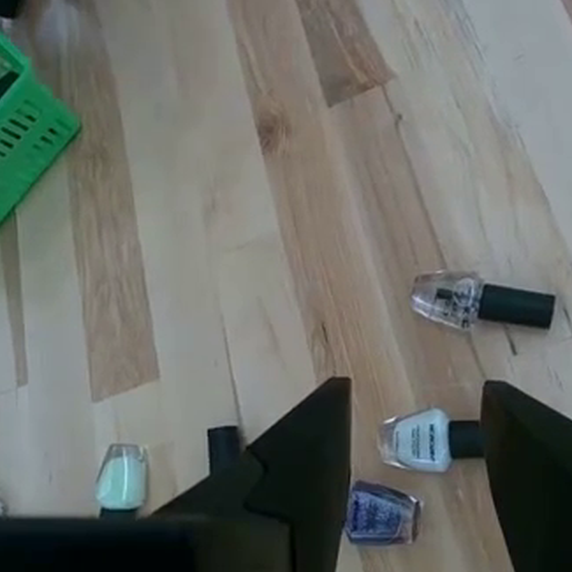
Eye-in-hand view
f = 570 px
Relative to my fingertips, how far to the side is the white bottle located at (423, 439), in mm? 15 mm right
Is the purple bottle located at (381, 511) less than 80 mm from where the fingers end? no
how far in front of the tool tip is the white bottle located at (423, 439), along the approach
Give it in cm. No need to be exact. 11 cm
